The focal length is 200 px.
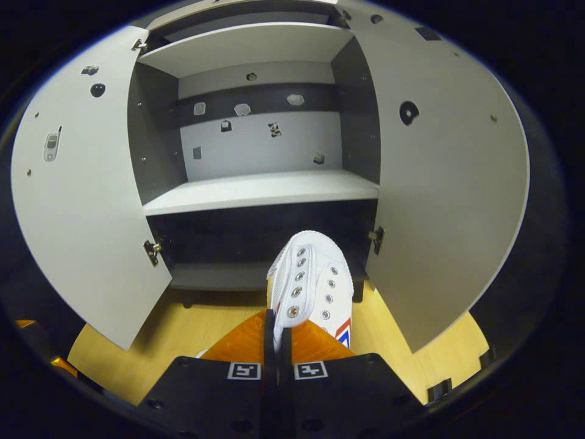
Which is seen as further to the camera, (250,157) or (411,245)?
(250,157)

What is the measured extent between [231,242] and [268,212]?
0.513 feet

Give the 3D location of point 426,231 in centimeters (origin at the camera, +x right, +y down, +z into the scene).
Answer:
(17.6, 1.7, 21.0)

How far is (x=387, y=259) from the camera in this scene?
1.026 feet

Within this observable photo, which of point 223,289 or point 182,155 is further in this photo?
point 182,155

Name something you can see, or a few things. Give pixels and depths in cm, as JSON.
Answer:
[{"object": "white shoe", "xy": [312, 281], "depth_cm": 14.3}, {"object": "shoe cabinet", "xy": [261, 189], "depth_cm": 36.1}]

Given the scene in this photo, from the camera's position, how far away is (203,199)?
13.06 inches

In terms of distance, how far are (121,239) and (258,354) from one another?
12.35 inches

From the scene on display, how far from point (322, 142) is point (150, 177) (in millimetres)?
475

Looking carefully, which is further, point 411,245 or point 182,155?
point 182,155

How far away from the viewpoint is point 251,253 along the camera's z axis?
48.5 centimetres

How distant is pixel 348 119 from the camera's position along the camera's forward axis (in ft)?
1.461

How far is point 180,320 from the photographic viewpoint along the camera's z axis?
382 mm

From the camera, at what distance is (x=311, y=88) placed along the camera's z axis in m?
0.451

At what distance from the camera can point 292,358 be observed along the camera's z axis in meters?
0.075

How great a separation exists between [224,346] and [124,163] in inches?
14.37

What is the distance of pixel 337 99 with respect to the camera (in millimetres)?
470

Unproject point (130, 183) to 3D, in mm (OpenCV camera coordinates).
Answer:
(-297, -79, 260)
